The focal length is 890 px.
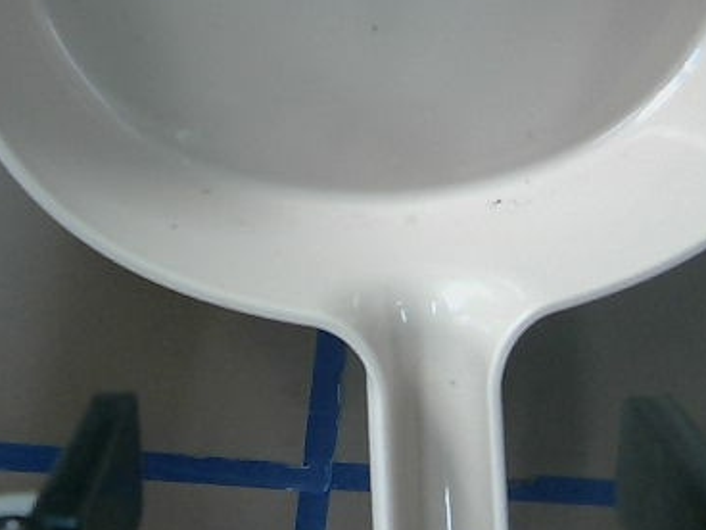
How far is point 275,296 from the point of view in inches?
8.40

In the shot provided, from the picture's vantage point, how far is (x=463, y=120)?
248 millimetres

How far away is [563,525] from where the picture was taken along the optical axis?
0.285 m

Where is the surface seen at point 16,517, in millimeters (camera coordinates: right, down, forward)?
(-39, 29, 103)

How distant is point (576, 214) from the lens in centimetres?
23.7

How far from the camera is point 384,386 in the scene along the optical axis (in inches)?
8.17

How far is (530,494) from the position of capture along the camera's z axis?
0.920ft

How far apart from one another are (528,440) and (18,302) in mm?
157

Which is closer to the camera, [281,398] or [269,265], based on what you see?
[269,265]

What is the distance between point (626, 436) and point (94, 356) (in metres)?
0.160

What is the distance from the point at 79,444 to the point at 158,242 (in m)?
0.098

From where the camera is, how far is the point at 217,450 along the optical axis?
0.880 feet

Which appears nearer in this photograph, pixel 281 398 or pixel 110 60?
pixel 110 60

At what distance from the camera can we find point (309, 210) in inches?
9.69

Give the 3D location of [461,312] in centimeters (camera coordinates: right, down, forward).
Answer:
(2.7, 1.1, 22.1)

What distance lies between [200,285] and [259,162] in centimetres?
5.0

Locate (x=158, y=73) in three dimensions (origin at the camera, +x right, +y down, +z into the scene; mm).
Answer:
(-53, -52, 237)

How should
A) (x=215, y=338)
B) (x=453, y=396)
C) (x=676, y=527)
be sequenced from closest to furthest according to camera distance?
(x=676, y=527)
(x=453, y=396)
(x=215, y=338)

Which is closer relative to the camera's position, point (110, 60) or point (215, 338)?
point (110, 60)

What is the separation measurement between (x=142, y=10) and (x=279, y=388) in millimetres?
115

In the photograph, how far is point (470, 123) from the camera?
0.249 metres

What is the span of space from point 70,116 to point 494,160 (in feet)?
0.384

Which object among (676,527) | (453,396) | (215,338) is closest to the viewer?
(676,527)
